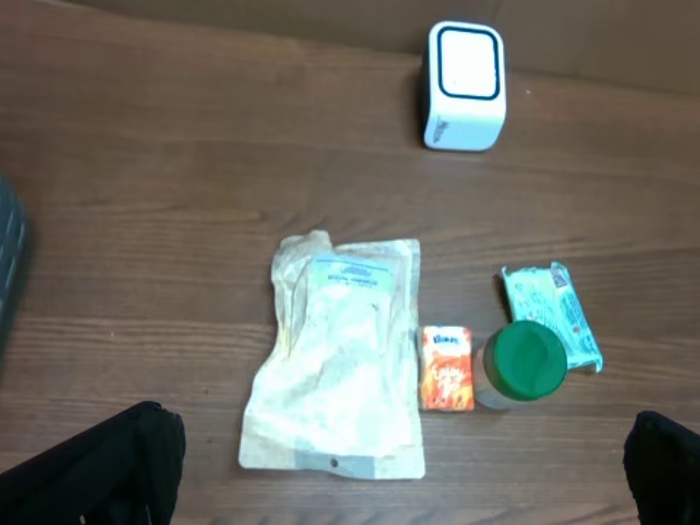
Question: Looking from the bottom of the picture upward, is the pale pouch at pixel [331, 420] seen earlier than the packet at pixel [445, 340]?
Answer: Yes

Question: On a mirror-reversed display of this view, which side of the pale pouch would the packet at pixel [445, 340] show up on, left or right?
Answer: Left

Question: If the image were mirrored left-to-right, which side would the pale pouch be on relative to the packet at pixel [445, 340], right or left?
Answer: Right

